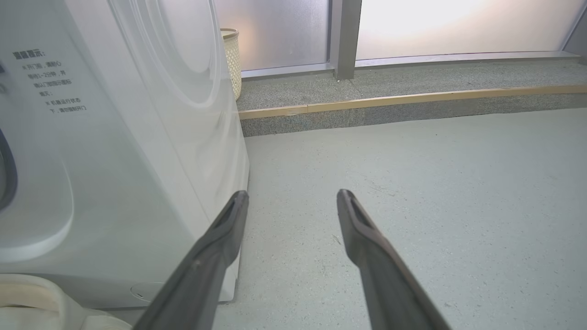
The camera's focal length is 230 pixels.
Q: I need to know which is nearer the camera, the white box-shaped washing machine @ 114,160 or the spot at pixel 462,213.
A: white box-shaped washing machine @ 114,160
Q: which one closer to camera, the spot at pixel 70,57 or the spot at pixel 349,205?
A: spot at pixel 349,205
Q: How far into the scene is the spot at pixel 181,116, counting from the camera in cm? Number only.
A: 29.5
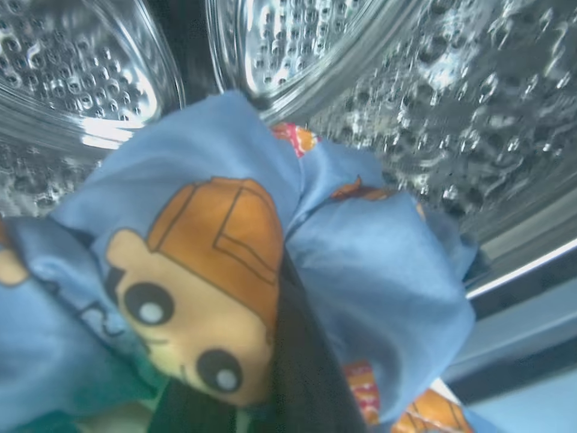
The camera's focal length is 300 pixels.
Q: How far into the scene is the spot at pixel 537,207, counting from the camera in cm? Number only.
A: 26.6
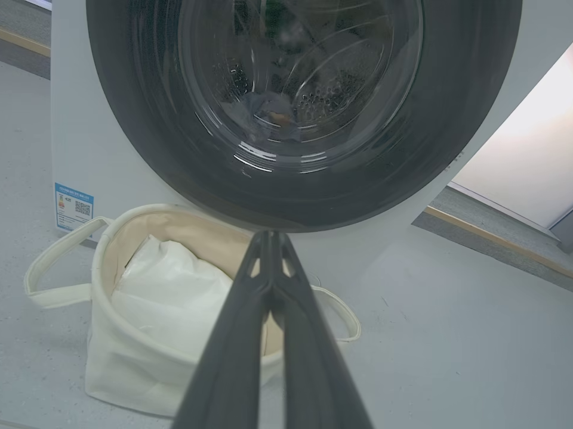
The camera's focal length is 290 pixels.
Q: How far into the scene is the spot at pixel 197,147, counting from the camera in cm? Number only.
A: 41.3
